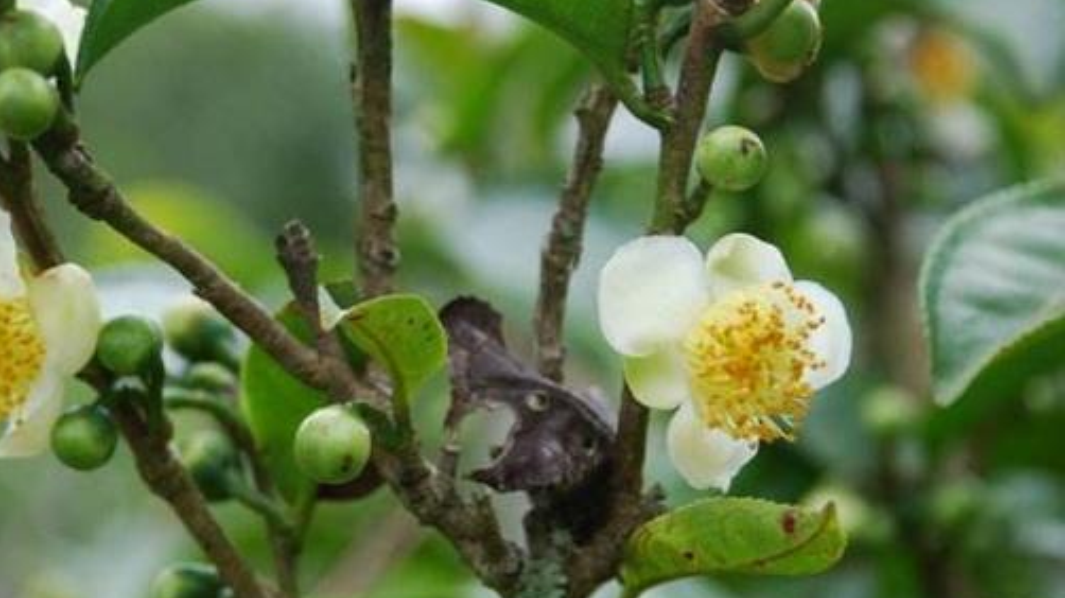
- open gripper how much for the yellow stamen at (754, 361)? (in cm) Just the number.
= 1.9
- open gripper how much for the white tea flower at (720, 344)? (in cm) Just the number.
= 3.4
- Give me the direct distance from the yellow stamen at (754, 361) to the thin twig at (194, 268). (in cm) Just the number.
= 8.1
